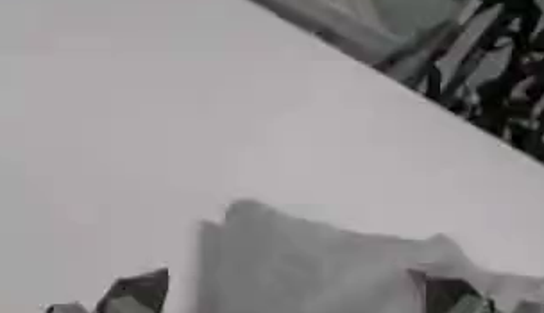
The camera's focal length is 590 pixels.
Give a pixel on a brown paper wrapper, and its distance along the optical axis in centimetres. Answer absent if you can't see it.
absent
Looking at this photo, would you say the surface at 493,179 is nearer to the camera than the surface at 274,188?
no
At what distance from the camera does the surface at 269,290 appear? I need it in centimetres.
about 29.0 cm
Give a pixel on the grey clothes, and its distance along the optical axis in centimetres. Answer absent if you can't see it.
299,260, 31.8 cm
